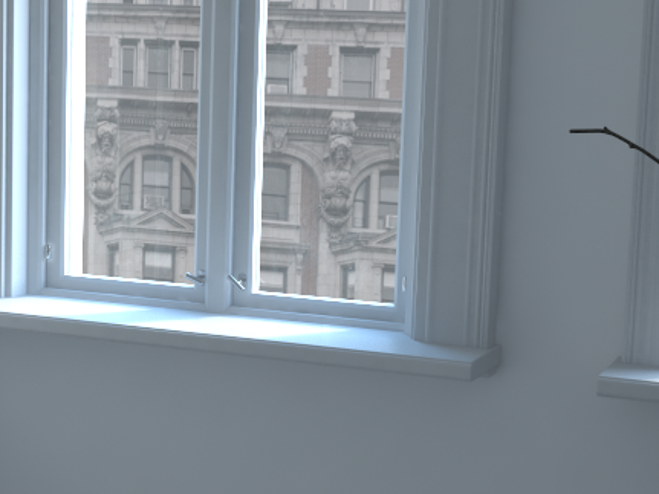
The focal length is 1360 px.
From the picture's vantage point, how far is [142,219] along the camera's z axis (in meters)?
3.42

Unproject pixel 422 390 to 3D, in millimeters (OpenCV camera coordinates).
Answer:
(213, 328, 3086)

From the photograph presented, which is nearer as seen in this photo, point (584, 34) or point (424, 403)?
point (584, 34)

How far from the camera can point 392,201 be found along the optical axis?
316 centimetres

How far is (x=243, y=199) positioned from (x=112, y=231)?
0.39 meters

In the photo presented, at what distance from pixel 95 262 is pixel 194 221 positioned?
0.30m

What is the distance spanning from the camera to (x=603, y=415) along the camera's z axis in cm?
293

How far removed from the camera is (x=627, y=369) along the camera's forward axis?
9.08 ft

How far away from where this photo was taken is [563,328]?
2.94 m

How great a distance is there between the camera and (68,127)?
11.4ft

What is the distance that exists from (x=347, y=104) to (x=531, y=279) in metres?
0.61

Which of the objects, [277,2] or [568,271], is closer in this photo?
[568,271]

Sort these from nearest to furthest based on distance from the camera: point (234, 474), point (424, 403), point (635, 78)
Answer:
1. point (635, 78)
2. point (424, 403)
3. point (234, 474)

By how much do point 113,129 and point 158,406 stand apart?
2.27ft

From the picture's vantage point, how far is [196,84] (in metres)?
3.32

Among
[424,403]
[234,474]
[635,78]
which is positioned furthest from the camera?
[234,474]

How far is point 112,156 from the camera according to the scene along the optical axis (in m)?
3.43

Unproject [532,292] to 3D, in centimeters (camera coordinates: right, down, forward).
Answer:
(45, 10, 296)

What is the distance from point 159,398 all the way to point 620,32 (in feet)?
4.64

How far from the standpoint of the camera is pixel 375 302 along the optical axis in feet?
10.5

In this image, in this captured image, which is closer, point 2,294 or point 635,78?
point 635,78

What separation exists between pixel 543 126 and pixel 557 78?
11cm

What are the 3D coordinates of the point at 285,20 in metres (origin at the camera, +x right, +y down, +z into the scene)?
(-0.10, -0.53, 3.22)
